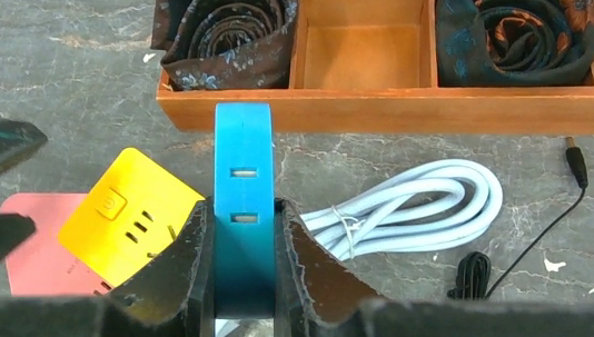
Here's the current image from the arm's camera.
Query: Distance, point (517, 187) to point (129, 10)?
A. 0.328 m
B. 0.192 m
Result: A
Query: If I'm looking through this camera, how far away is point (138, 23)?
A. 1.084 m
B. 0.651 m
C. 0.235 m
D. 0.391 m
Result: D
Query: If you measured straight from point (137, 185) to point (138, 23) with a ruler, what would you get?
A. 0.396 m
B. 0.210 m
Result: B
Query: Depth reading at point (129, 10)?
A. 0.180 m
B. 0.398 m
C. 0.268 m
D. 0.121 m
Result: B
